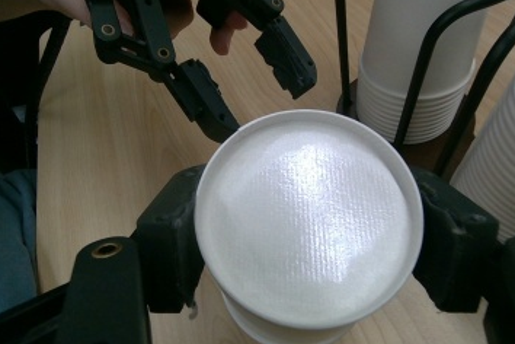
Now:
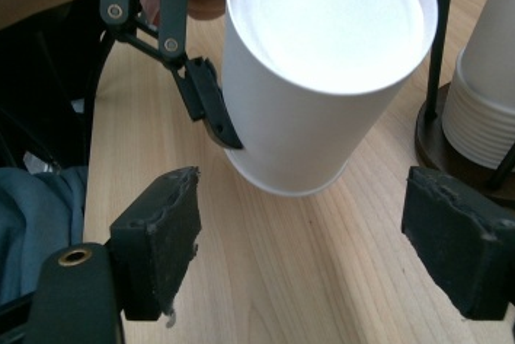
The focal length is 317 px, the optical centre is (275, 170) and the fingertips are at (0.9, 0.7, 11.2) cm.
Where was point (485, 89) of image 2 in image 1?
[380, 80]
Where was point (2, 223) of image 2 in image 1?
out of view
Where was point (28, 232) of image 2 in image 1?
out of view
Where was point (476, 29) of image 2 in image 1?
[367, 34]
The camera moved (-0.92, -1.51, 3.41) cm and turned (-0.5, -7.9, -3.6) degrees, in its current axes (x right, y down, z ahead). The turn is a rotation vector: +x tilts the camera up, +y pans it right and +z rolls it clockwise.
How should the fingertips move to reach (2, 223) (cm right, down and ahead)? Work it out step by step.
Match in image 1: out of view, so can't triangulate
Depth ≈ 24.9 cm
Right of the camera ≈ -21.7 cm
Down from the camera ≈ 4.3 cm
Offset = (right, down, depth) − fingertips = (-21.7, 4.3, 24.9) − (0.9, 0.7, 11.2) = (-22.6, 3.6, 13.7) cm
If I closed now, would that point be between the fingertips? no
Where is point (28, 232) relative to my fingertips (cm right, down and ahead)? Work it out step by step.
Match in image 1: out of view, so can't triangulate
Depth ≈ 22.4 cm
Right of the camera ≈ -17.7 cm
Down from the camera ≈ 4.4 cm
Offset = (right, down, depth) − fingertips = (-17.7, 4.4, 22.4) − (0.9, 0.7, 11.2) = (-18.6, 3.7, 11.2) cm
If I closed now, would that point be between the fingertips? no
